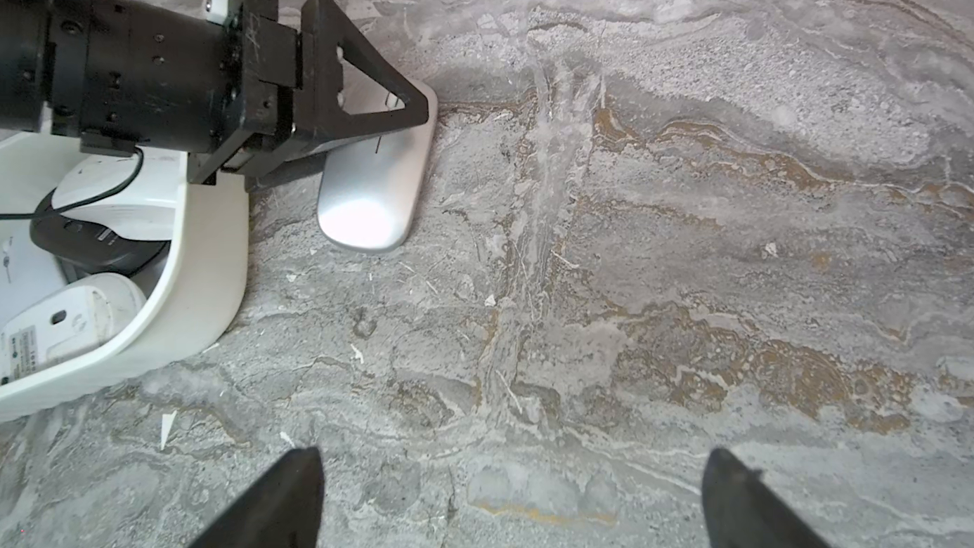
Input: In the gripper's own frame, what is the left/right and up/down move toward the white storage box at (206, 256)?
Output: 17.7 cm to the left, then 5.8 cm down
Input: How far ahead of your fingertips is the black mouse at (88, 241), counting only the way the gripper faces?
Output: About 20.1 cm
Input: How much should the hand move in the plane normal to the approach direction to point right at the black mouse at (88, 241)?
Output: 27.9 cm to the left, then 7.0 cm down
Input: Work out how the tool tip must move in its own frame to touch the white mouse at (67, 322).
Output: 26.8 cm to the left, then 9.7 cm down, then 15.8 cm forward
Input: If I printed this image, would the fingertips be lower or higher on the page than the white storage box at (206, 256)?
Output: Lower
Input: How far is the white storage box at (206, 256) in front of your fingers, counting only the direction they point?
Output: About 16.7 cm
